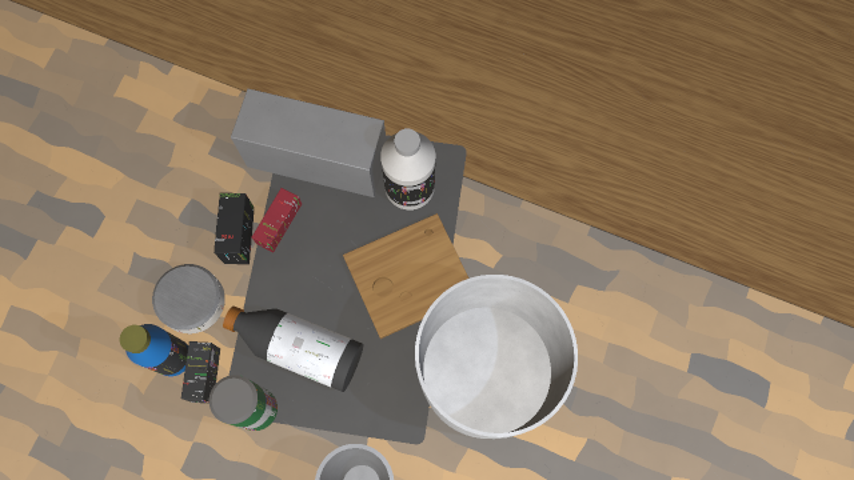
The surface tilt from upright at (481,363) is 90 deg.
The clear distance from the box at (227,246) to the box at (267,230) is 0.007 m.
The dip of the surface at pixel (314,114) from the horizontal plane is 0 deg.
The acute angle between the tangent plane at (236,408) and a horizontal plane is 0 deg.
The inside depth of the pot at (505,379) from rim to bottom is 0.139 m.
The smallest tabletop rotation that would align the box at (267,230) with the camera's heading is 27 deg.
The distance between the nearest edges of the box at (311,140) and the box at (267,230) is 0.027 m.
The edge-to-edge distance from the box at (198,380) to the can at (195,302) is 0.018 m.
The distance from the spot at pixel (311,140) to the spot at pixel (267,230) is 0.132 m.
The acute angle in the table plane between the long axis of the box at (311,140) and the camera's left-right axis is 14 deg.
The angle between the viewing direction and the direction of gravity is 16 deg.
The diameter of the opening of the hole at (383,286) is 0.026 m.
